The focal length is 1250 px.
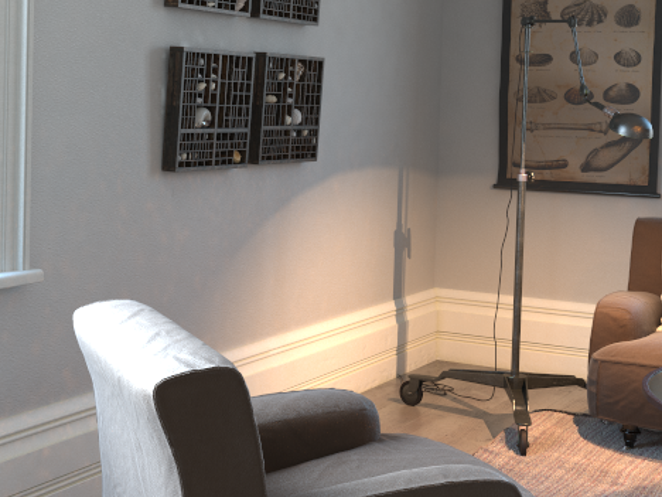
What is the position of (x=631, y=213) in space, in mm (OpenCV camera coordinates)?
(1387, -168, 5915)

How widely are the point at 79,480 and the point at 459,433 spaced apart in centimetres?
170

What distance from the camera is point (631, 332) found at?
4.81 metres

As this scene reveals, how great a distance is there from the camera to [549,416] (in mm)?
5127

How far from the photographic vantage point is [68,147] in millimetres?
3685

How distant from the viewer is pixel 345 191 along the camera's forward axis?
5396mm

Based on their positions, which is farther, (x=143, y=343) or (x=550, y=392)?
(x=550, y=392)

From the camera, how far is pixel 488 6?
20.1 feet

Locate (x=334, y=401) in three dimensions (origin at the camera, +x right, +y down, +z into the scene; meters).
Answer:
(0.01, 0.37, 3.10)

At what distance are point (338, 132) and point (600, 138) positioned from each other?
1363mm

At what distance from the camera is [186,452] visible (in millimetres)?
2265

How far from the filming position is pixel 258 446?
2.31 metres

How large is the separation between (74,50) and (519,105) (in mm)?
2913

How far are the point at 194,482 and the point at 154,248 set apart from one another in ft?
6.36

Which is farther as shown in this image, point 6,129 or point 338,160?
point 338,160

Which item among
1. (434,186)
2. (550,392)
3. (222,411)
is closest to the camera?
(222,411)

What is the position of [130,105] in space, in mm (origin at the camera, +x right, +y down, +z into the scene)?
(-637, -454, 3946)

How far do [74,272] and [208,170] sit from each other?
80cm

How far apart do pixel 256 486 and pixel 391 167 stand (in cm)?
360

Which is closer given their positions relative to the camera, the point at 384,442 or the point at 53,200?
the point at 384,442

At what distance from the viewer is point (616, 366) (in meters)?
4.69

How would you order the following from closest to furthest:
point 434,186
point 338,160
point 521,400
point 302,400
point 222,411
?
point 222,411
point 302,400
point 521,400
point 338,160
point 434,186

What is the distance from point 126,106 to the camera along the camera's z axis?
393 cm
